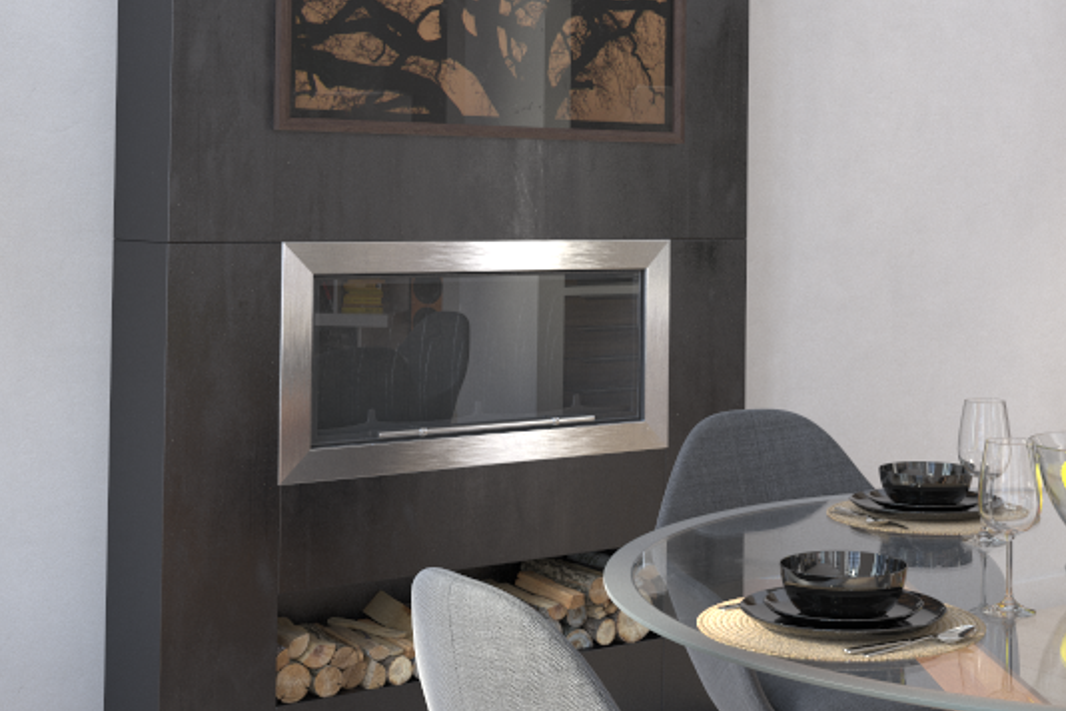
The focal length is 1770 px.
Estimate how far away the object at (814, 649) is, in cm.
221.2
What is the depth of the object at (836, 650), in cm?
221.3
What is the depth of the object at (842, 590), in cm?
220.9
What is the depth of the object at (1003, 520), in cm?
228.8
